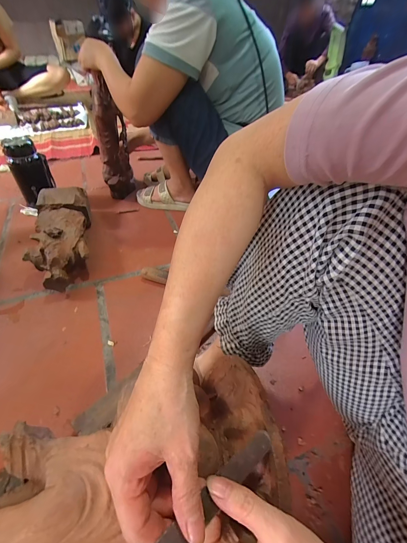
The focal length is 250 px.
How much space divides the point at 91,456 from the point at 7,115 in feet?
5.758

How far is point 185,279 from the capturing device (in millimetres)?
217

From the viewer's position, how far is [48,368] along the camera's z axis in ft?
1.657

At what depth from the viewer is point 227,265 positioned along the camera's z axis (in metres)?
0.230

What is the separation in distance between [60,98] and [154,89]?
145.6 centimetres

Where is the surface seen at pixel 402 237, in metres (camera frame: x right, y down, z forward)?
(0.174, -0.029, 0.223)

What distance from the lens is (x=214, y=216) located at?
0.722ft

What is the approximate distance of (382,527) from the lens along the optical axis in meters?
0.304

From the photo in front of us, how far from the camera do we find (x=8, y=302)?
61.3 centimetres

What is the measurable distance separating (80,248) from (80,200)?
0.204 metres

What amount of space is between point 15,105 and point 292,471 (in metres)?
2.078

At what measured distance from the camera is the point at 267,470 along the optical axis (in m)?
0.239

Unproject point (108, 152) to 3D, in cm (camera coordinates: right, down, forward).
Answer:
(-30.9, -38.7, 82.9)

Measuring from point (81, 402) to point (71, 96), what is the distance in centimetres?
196.0

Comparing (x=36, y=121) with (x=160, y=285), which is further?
(x=36, y=121)

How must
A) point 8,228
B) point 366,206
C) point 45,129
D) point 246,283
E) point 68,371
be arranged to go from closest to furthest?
point 366,206 < point 246,283 < point 68,371 < point 8,228 < point 45,129

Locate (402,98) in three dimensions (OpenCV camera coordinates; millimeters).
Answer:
(122, -106, 157)

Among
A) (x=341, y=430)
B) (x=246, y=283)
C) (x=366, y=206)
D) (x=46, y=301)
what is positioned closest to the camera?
(x=366, y=206)

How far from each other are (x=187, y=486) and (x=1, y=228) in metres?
0.934

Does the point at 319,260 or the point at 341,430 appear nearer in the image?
the point at 319,260

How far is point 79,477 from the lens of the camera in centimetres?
22.4

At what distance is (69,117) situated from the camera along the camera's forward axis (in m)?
1.452
